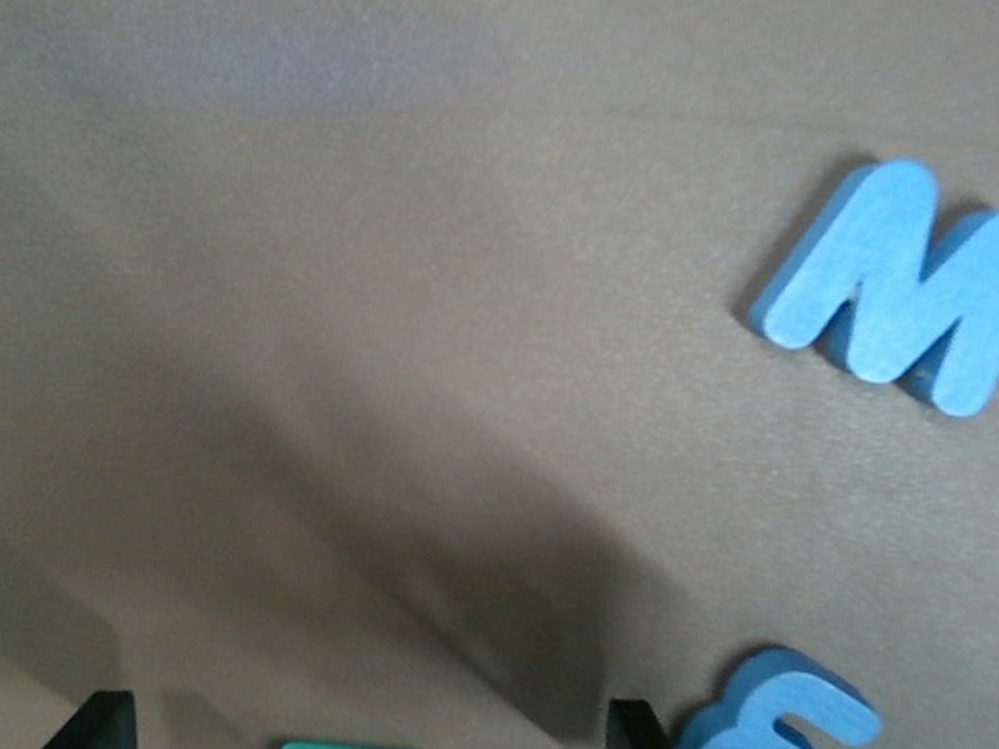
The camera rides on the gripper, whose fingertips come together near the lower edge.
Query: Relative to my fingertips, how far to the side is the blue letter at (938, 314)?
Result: right 89 millimetres
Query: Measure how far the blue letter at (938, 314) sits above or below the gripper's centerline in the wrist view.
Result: up 84 millimetres
